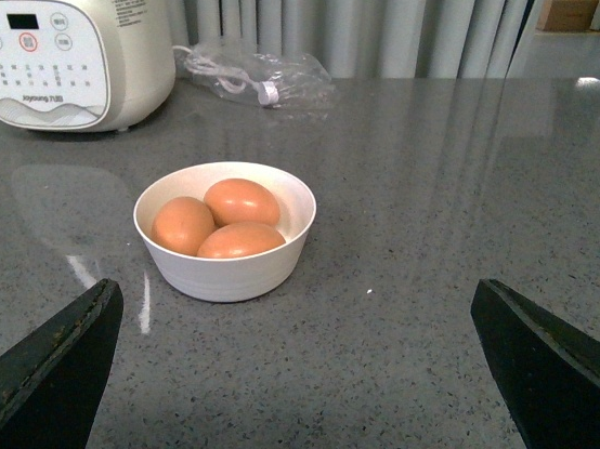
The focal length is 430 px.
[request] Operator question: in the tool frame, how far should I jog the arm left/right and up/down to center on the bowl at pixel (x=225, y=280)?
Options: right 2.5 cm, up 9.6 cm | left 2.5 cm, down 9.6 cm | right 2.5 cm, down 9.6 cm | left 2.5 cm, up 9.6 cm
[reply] left 2.5 cm, down 9.6 cm
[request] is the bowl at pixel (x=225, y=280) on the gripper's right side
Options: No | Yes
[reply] No
